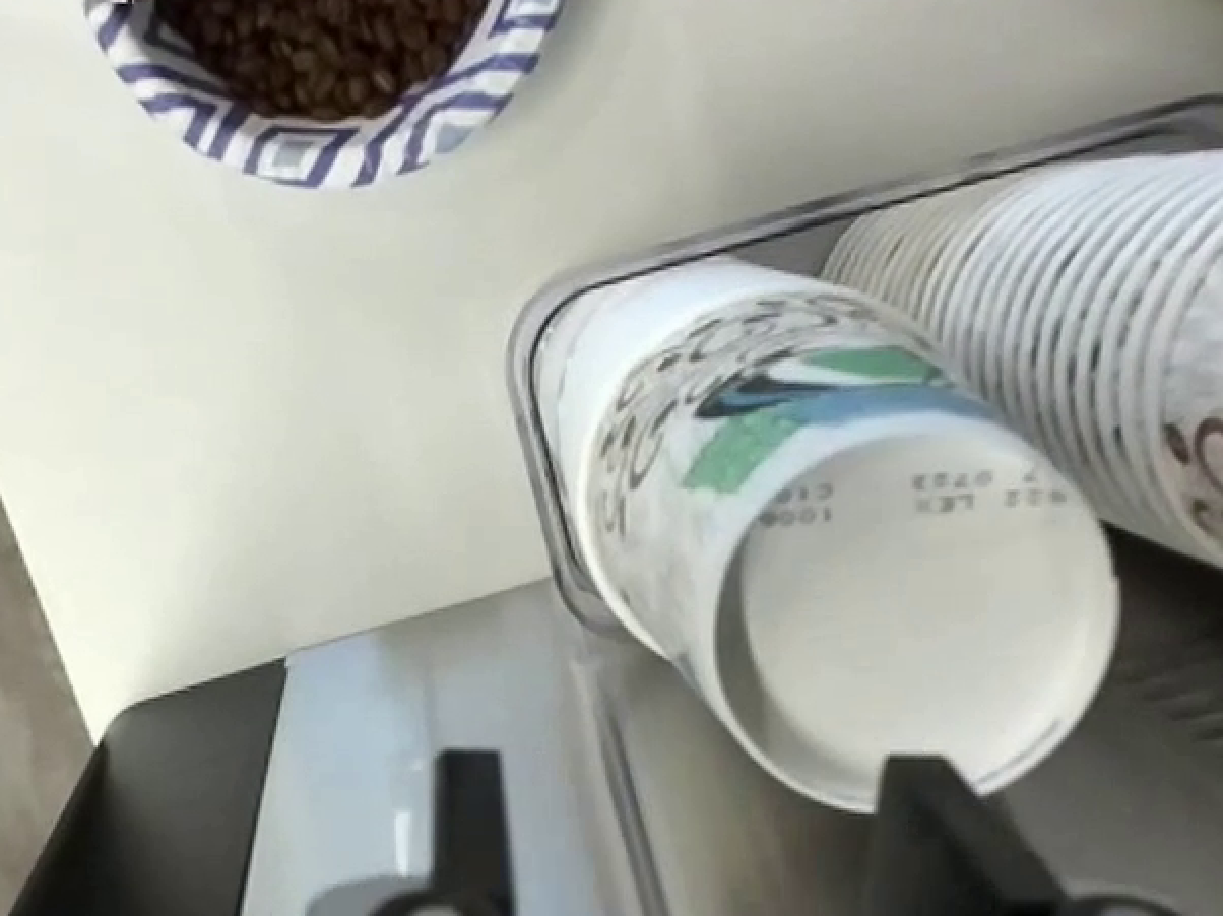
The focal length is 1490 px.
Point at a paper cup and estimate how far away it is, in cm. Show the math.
Location: (840, 543)
Endpoints: (674, 661), (958, 387)
Span in the image = √((958 - 674)² + (661 - 387)²) = 395 px
True span ≈ 6.6 cm
Distance from the camera = focal length · true span / span in the image = 1490 · 6.6 / 395 = 24.9 cm
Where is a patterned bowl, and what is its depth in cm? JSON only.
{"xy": [297, 151], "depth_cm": 45.8}
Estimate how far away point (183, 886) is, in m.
0.376
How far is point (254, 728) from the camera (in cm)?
48.0
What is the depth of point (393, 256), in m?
0.503
